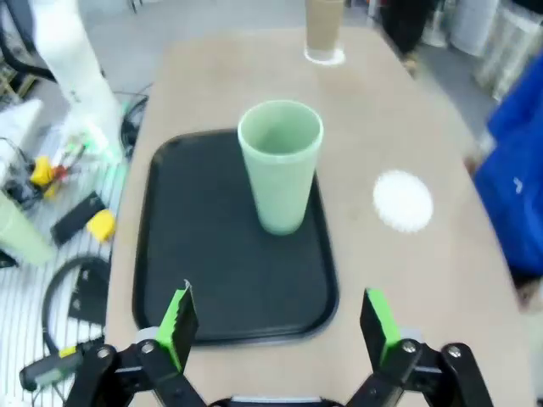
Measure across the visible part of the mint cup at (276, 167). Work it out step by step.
True size ≈ 7.2 cm
Endpoints: (249, 175), (316, 157)
Size in pixels = √((316 - 249)² + (175 - 157)²) = 69 px
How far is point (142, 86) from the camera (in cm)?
198.2
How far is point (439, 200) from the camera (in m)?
0.446
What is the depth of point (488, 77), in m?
1.920
